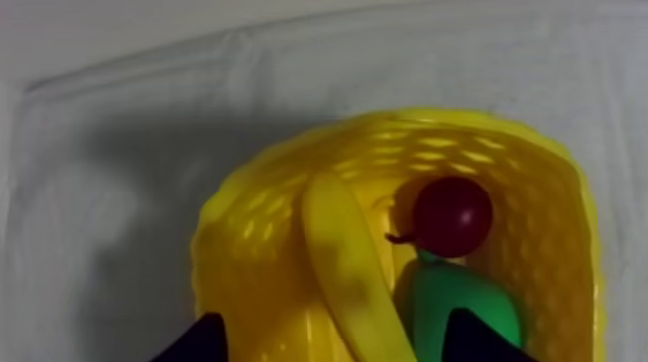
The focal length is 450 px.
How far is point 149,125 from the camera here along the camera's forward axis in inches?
13.33

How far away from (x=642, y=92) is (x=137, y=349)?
468mm

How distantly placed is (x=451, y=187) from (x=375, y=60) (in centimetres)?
11.6

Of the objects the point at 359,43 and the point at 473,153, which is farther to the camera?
the point at 359,43

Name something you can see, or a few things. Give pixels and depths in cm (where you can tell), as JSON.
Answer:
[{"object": "yellow basket", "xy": [250, 270], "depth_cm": 23.2}, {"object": "banana", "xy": [353, 282]}, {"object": "green pear", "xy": [462, 287], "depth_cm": 25.3}, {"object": "small red fruit", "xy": [452, 215], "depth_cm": 26.4}]

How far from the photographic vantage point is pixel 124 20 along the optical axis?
288 mm

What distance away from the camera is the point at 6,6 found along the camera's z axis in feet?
0.75

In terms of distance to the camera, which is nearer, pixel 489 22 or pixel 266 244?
pixel 266 244

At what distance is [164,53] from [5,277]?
0.830 feet

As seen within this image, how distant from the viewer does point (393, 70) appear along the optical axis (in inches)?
12.56

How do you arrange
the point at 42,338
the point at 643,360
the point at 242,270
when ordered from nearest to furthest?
the point at 242,270, the point at 643,360, the point at 42,338

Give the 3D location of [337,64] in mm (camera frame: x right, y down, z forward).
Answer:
(10, -87, 325)

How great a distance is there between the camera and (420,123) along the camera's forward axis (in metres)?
0.21

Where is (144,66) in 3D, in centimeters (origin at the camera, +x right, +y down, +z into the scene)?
(-15.0, -9.7, 34.2)

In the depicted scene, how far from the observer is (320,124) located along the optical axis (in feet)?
1.06

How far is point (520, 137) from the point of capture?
8.03 inches

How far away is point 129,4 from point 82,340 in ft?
0.92

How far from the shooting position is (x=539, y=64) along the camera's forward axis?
1.003 ft
